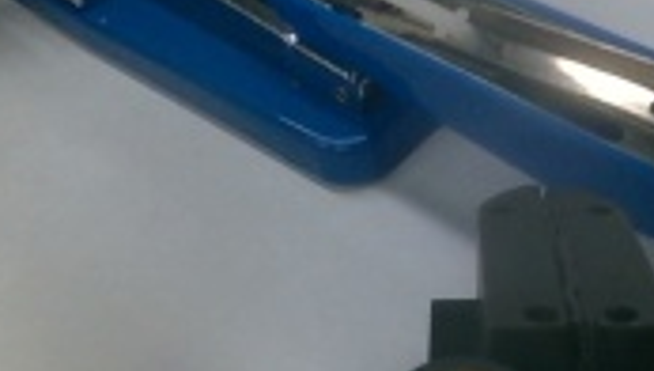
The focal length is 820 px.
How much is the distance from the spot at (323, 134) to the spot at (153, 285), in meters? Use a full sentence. As the crow flies, the spot at (323, 134) to the spot at (153, 285) is 0.043 m.
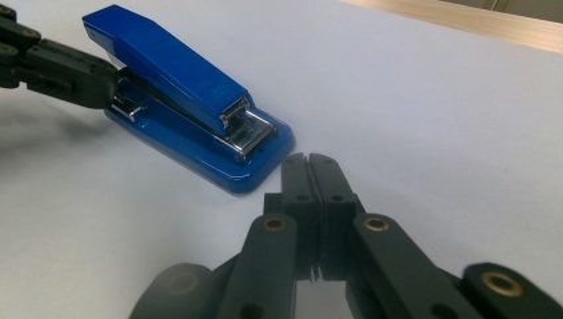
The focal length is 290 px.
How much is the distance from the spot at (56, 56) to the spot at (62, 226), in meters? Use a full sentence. As the crow flies, the spot at (56, 56) to the spot at (62, 226) is 0.090 m.
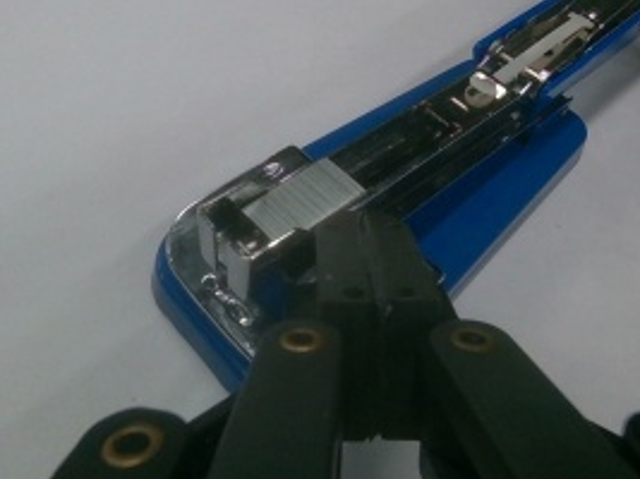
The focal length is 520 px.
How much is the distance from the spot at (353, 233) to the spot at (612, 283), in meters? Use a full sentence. As the crow flies, the spot at (353, 233) to the spot at (612, 283) is 0.091 m.
